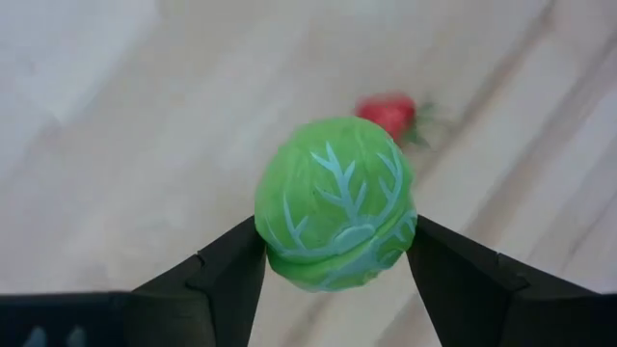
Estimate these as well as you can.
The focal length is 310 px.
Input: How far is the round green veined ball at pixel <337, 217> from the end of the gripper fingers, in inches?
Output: 1.2 in
